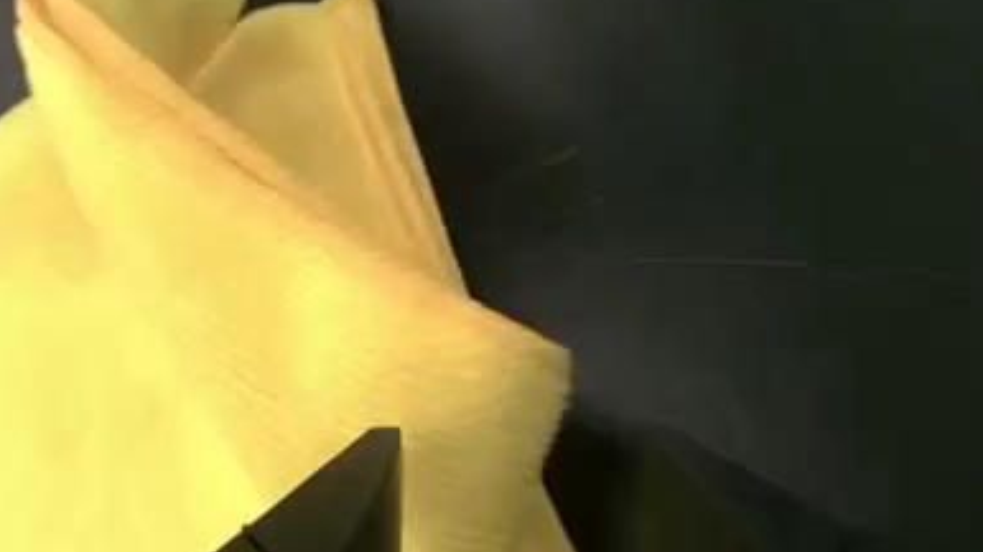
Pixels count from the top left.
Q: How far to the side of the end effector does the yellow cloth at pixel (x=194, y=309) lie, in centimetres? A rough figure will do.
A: The side-to-side move that centers the gripper on the yellow cloth at pixel (x=194, y=309) is 6 centimetres to the left.
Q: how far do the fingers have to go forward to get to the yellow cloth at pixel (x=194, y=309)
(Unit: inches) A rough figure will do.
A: Along where the gripper points, the separation between its tips and the yellow cloth at pixel (x=194, y=309) is 2 inches.
